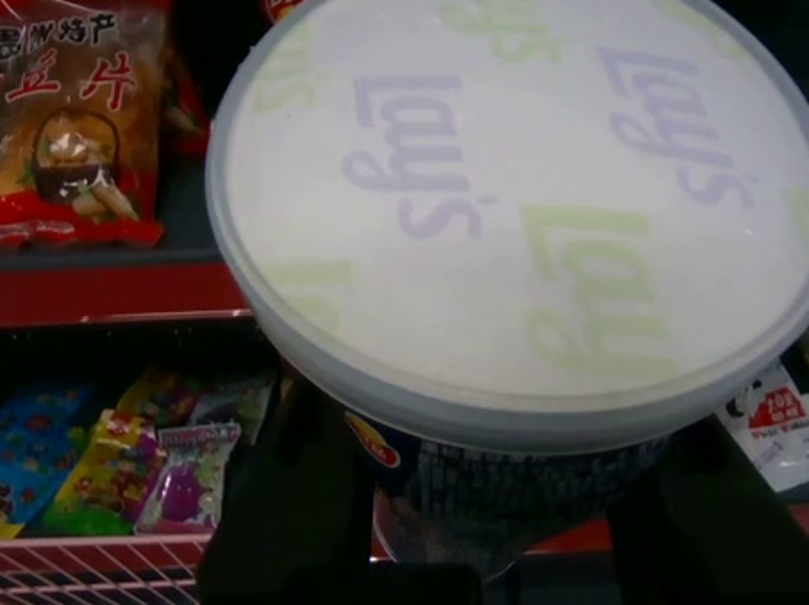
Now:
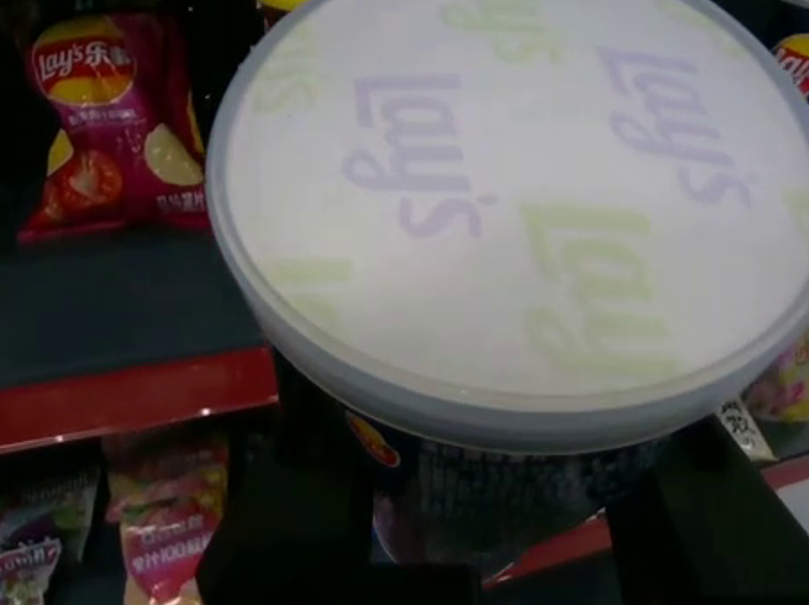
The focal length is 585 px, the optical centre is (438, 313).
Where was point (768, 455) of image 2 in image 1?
out of view
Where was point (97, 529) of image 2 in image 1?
[269, 422]
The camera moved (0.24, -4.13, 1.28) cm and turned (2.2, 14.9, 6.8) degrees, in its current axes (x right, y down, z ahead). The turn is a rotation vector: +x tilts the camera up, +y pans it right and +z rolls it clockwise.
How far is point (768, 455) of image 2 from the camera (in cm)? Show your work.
Match in image 1: out of view, so can't triangulate
Estimated depth ≈ 85.5 cm
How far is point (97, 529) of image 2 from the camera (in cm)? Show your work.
Match in image 1: (269, 422)
Lens distortion: small
With the camera's turn undone = (269, 422) rotated by (-2.2, -14.9, -6.8) degrees = (102, 491)
Parallax in y = 491 − 529 = -38 px
Pixels from centre = 491 − 313 = 178 px
Depth = (focal length × move down − pixels from centre × move ahead) ÷ parallax = (585 × (-4.13) − 178 × 1.28) ÷ (-38) = (-2416.05 − 227.84) ÷ (-38) = -2643.89 ÷ (-38) = 69.6 cm
